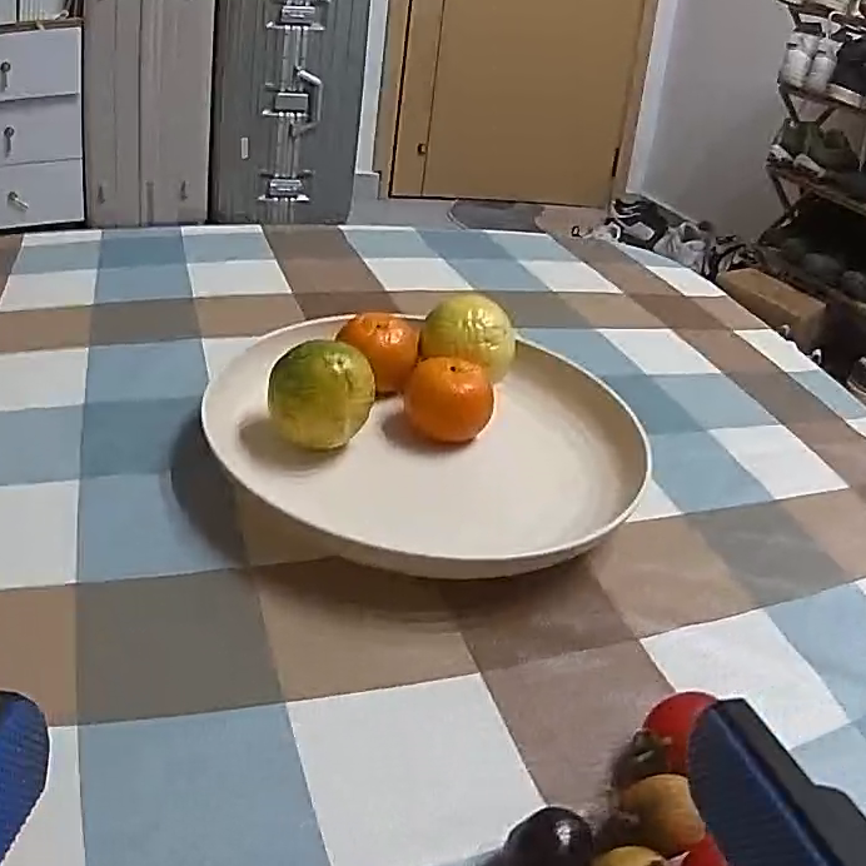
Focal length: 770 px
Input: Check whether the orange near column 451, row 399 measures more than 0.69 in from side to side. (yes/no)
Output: Yes
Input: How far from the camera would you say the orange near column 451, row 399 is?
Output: ~13.4 in
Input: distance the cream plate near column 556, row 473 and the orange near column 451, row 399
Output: ~2.3 in
